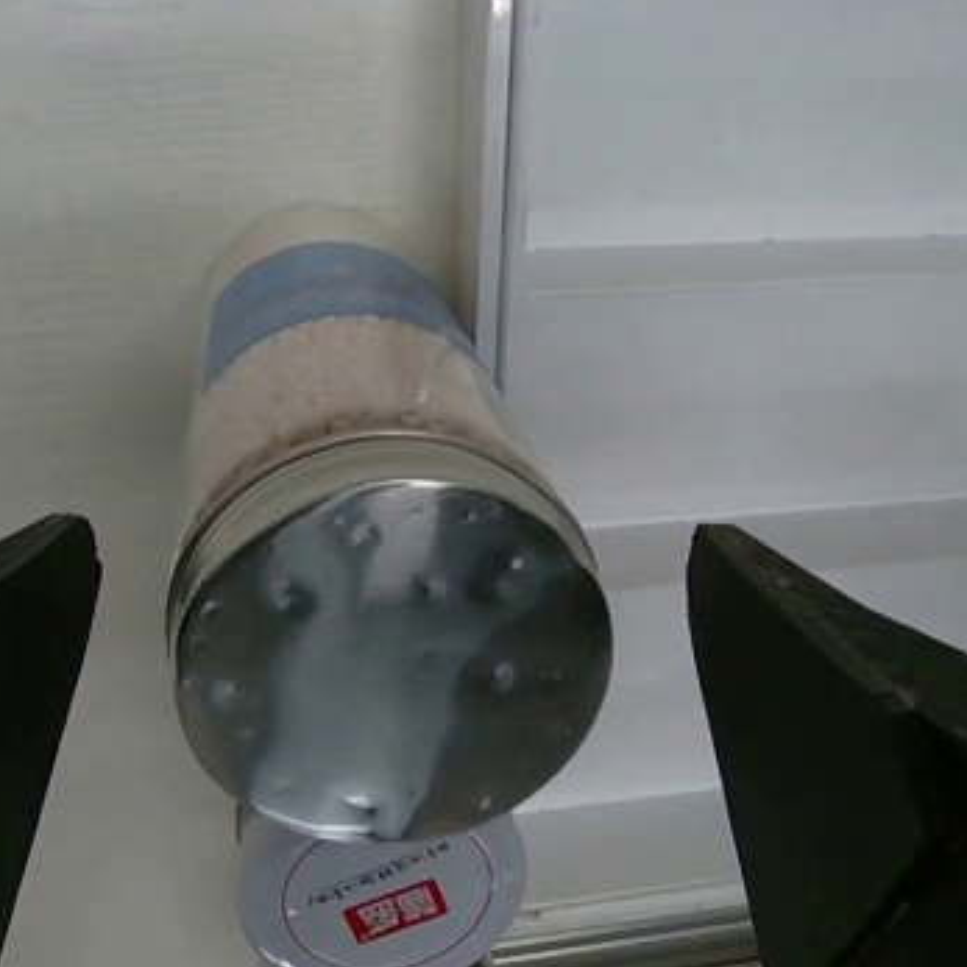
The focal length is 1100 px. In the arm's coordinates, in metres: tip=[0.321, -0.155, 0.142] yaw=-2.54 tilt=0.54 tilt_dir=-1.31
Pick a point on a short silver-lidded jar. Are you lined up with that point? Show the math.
Short silver-lidded jar: pixel (394, 633)
Spot straight below the gripper: (385, 546)
Gap right in the image ~ -0.001 m
Gap up in the image ~ -0.004 m
Image right, in the arm's axes = (cos(yaw), sin(yaw)) = (cos(-2.54), sin(-2.54)) = (-0.824, -0.566)
Image up, in the arm's axes = (-sin(yaw), cos(yaw)) = (0.566, -0.824)
Move = gap right * image right + gap up * image up = -0.001 * (-0.824, -0.566) + (-0.004) * (0.566, -0.824) = (-0.001, 0.004) m
Goal = tip + move = (0.321, -0.155) + (-0.001, 0.004) = (0.320, -0.151) m
Length of the move = sqrt((-0.001)**2 + 0.004**2) = 0.004 m
Lined up (within 0.02 m)? 0.004 < 0.02, so yes
